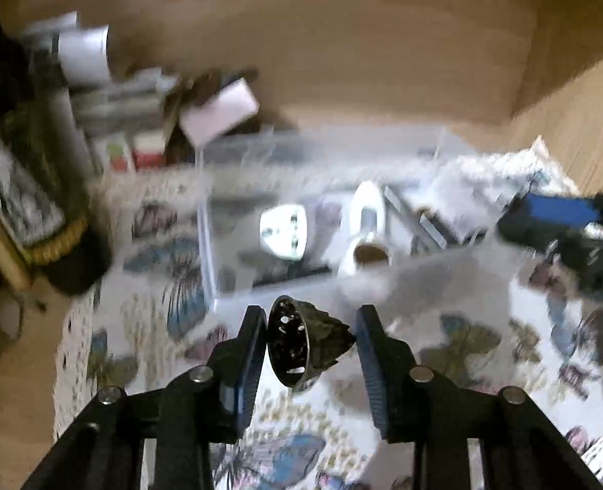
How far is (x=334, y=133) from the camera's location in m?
0.266

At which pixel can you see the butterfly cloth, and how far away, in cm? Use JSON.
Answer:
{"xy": [271, 463], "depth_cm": 14.8}

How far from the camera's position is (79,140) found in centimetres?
19.2

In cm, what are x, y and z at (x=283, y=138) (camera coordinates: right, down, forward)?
(-1.6, -9.0, 25.6)

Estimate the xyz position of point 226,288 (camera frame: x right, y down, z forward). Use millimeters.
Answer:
(-57, 33, 233)

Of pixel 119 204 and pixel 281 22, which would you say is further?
pixel 281 22

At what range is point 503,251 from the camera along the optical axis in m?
0.196

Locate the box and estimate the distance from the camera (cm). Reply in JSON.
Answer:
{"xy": [231, 172], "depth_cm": 27.4}

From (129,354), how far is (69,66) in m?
0.217

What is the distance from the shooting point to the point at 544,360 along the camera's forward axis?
0.191 meters

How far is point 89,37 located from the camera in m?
0.147

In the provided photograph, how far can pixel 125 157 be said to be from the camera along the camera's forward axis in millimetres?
229

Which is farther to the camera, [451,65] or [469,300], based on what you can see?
[451,65]

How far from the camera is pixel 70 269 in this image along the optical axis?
203 mm

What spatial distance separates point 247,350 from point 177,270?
16.7 centimetres

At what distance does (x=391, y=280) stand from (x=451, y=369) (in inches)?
3.58

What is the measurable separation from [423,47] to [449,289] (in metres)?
0.309

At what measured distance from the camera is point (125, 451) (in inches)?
2.17

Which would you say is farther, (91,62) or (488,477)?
(91,62)
